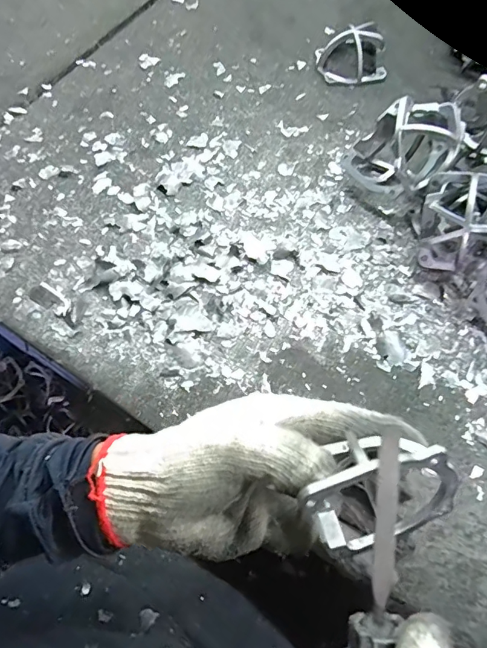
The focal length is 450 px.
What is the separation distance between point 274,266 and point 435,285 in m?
0.148

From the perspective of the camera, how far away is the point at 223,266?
16.89 inches

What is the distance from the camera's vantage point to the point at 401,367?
1.235ft

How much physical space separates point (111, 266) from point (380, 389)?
275 millimetres

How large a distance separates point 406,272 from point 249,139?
239mm

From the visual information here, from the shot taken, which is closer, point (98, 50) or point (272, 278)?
point (272, 278)

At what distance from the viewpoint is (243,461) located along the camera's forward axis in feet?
0.738

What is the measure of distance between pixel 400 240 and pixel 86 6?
579mm

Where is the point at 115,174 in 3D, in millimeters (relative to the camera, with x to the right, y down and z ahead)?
(-144, -168, 502)

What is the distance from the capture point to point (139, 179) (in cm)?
49.5

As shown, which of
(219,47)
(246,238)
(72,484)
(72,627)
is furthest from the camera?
(219,47)

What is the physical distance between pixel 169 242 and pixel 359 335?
0.208 m

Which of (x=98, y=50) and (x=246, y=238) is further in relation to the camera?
(x=98, y=50)

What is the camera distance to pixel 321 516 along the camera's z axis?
0.851ft

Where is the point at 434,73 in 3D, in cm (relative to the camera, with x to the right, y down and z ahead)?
(23.3, -30.6, 54.7)

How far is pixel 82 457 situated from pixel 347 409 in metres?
0.162

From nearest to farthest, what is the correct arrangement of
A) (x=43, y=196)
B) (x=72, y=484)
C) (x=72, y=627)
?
(x=72, y=484) < (x=72, y=627) < (x=43, y=196)

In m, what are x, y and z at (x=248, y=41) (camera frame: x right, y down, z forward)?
(0.006, -0.379, 0.599)

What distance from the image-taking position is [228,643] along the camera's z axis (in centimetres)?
37.1

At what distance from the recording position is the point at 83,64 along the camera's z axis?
59.2cm

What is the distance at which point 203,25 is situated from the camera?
62.5cm

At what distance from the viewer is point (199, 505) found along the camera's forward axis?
233mm

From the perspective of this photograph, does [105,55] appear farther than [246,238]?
Yes
